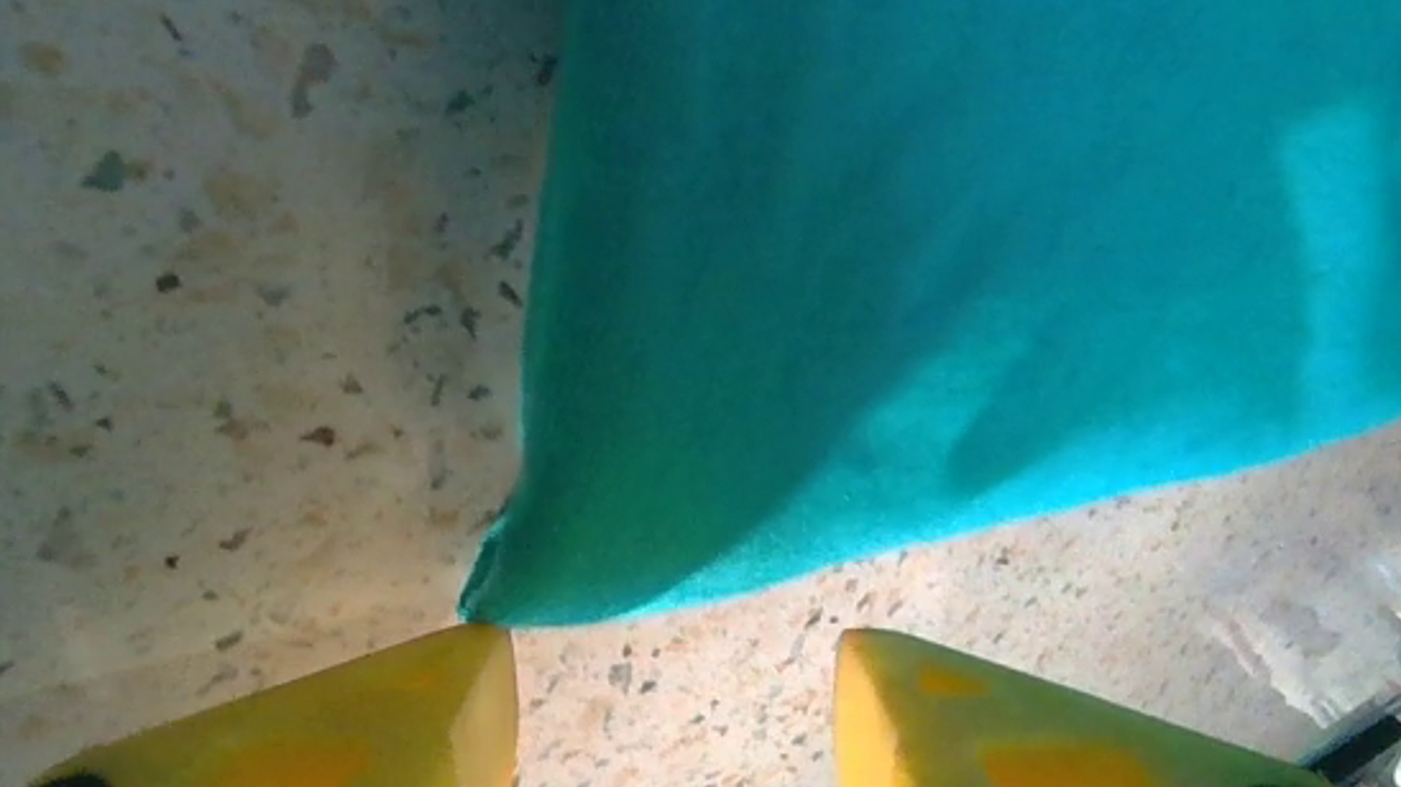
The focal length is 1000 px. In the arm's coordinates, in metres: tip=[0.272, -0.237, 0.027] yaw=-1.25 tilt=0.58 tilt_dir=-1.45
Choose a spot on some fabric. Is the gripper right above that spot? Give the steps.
Fabric: at (1013, 162)
Going straight down, the gripper lands at: (617, 606)
Offset right in the image ≈ 0.046 m
Offset up in the image ≈ 0.037 m
Image right, in the arm's axes = (cos(yaw), sin(yaw)) = (cos(-1.25), sin(-1.25)) = (0.315, -0.949)
Image up, in the arm's axes = (-sin(yaw), cos(yaw)) = (0.949, 0.315)
Move = offset right × image right + offset up × image up = 0.046 × (0.315, -0.949) + 0.037 × (0.949, 0.315) = (0.050, -0.032) m
New position = tip + move = (0.272, -0.237) + (0.050, -0.032) = (0.322, -0.269) m
Distance to move = √(0.050² + (-0.032)²) = 0.059 m
Lined up (within 0.02 m)? 0.059 ≥ 0.02, so no
